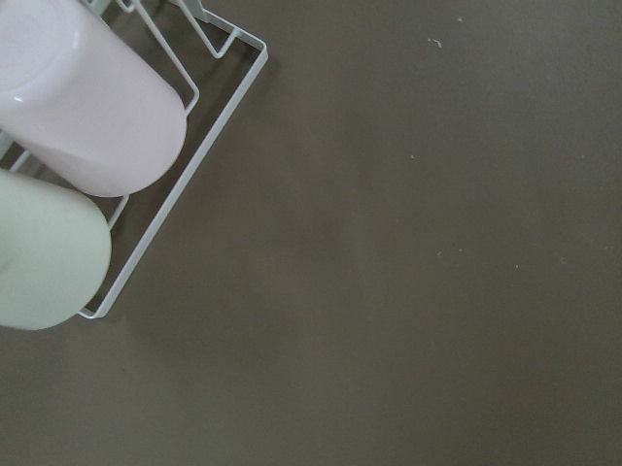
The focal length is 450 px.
distance camera to the spot at pixel (214, 141):
32.4cm.
distance camera to the spot at pixel (43, 236):
19.2cm.
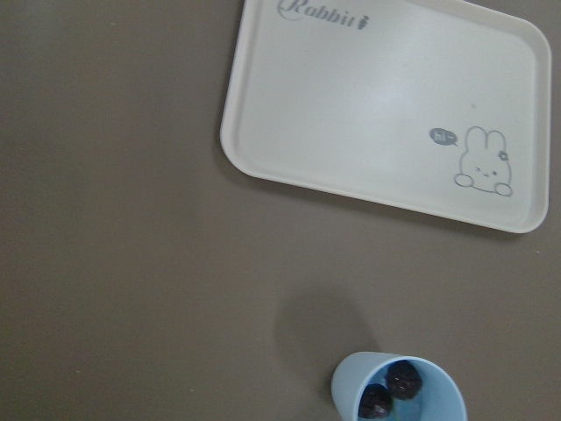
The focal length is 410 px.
distance camera to the spot at pixel (365, 165):
36.8cm.
distance camera to the spot at pixel (53, 94):
33.2cm.
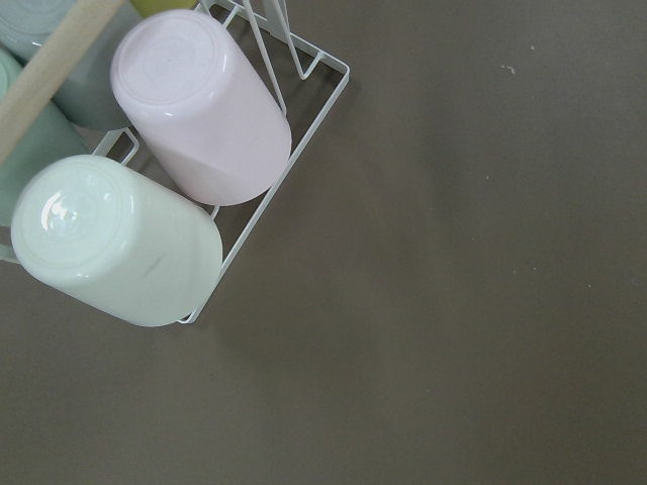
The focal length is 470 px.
distance camera to the spot at pixel (536, 337):
33.6cm.
distance camera to the spot at pixel (17, 397):
32.9cm.
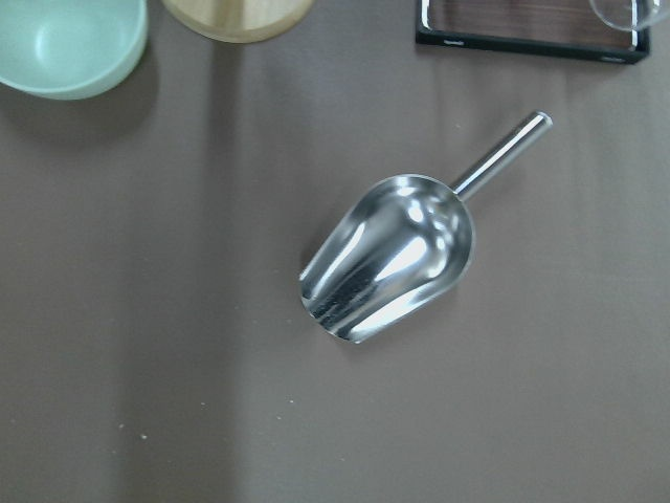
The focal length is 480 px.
distance camera to the spot at pixel (422, 299):
38.6cm.
distance camera to the spot at pixel (87, 213):
39.6cm.
